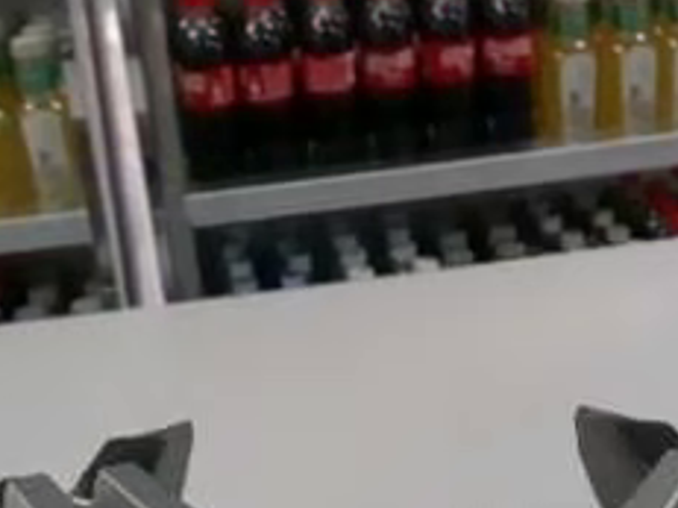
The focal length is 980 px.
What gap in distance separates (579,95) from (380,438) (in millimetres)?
761

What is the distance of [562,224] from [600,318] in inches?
29.98

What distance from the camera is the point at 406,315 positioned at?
2.031 feet

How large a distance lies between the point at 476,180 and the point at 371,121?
143 millimetres

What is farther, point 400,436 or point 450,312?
point 450,312

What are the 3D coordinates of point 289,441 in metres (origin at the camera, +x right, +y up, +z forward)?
(-0.025, -0.095, 0.498)

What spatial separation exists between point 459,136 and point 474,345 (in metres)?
0.61

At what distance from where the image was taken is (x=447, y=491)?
44.9 centimetres

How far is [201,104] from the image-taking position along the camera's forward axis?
1.10m

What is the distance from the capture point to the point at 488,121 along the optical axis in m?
1.16

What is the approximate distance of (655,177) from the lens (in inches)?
53.73

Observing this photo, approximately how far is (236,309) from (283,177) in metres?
0.51

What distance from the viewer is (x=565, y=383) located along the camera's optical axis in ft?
1.72

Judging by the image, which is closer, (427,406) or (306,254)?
(427,406)

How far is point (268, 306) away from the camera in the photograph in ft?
2.14

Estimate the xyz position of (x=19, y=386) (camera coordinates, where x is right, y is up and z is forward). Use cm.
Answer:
(-18.7, -7.7, 57.8)

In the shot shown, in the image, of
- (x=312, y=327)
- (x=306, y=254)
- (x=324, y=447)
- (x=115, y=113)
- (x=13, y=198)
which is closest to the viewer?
(x=324, y=447)

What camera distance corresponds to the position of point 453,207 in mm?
1385

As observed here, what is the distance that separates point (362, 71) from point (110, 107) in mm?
302

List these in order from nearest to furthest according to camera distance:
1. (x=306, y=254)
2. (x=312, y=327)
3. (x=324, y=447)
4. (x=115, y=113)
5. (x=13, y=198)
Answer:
(x=324, y=447) < (x=312, y=327) < (x=115, y=113) < (x=13, y=198) < (x=306, y=254)

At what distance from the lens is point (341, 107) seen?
3.712ft

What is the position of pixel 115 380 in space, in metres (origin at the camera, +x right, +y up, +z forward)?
(-0.130, -0.073, 0.574)

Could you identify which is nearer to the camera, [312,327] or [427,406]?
[427,406]
